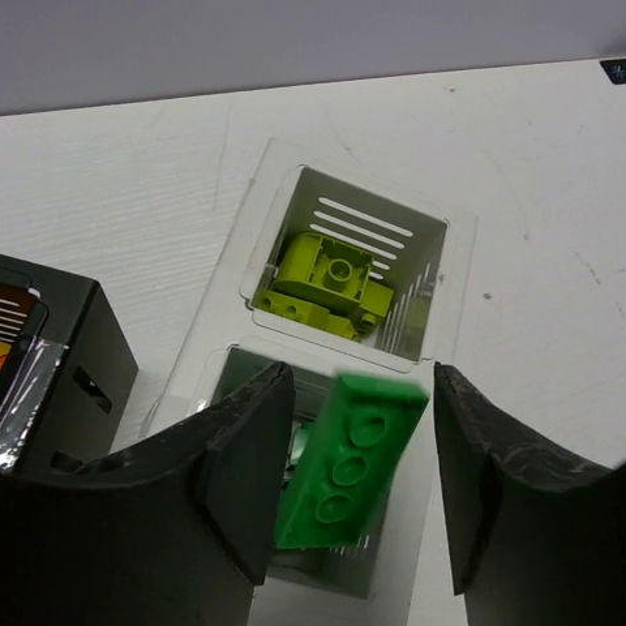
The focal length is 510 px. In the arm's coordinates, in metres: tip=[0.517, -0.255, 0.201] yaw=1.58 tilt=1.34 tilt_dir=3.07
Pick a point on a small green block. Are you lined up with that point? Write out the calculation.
Small green block: at (368, 417)
Where the gripper would land if lowered vertically: (277, 468)
Gap right in the picture ≈ -0.001 m
Gap up in the picture ≈ -0.015 m (as if seen from straight overhead; perspective puts the point's pixel above the landing spot)
Picture right, in the arm's axes = (cos(yaw), sin(yaw)) = (cos(1.58), sin(1.58)) = (-0.009, 1.000)
Picture up, in the arm's axes = (-sin(yaw), cos(yaw)) = (-1.000, -0.009)
Move = gap right · picture right + gap up · picture up = -0.001 · (-0.009, 1.000) + (-0.015) · (-1.000, -0.009) = (0.015, -0.001) m
Target = tip + move = (0.517, -0.255) + (0.015, -0.001) = (0.532, -0.256) m
Length of the move = √(0.015² + (-0.001)²) = 0.015 m
Lined up (within 0.02 m)? 0.015 < 0.02, so yes
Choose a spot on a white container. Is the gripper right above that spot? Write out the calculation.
White container: at (420, 240)
Where the gripper would land if lowered vertically: (277, 468)
Gap right in the picture ≈ 0.049 m
Gap up in the picture ≈ 0.100 m
Picture right, in the arm's axes = (cos(yaw), sin(yaw)) = (cos(1.58), sin(1.58)) = (-0.009, 1.000)
Picture up, in the arm's axes = (-sin(yaw), cos(yaw)) = (-1.000, -0.009)
Move = gap right · picture right + gap up · picture up = 0.049 · (-0.009, 1.000) + 0.100 · (-1.000, -0.009) = (-0.100, 0.048) m
Target = tip + move = (0.517, -0.255) + (-0.100, 0.048) = (0.417, -0.207) m
Length of the move = √((-0.100)² + 0.048²) = 0.111 m
Lined up (within 0.02 m)? 0.111 ≥ 0.02, so no
